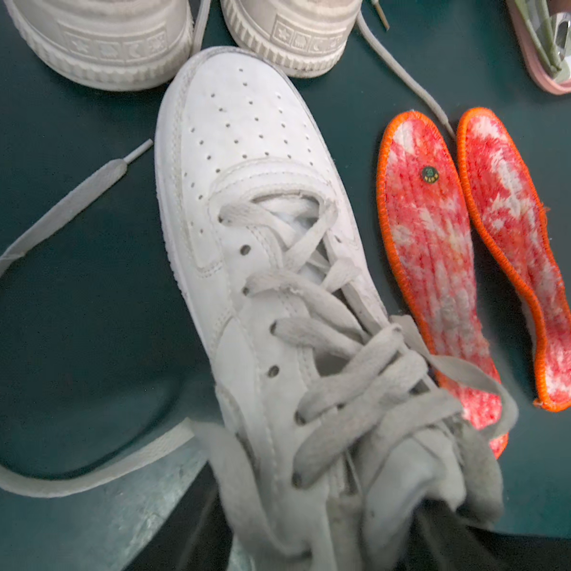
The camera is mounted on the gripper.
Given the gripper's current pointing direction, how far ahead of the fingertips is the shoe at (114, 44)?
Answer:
9.9 centimeters
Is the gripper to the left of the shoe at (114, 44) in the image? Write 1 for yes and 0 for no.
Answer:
0
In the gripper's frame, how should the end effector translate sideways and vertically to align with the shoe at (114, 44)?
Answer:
8.3 centimeters left, then 11.0 centimeters up
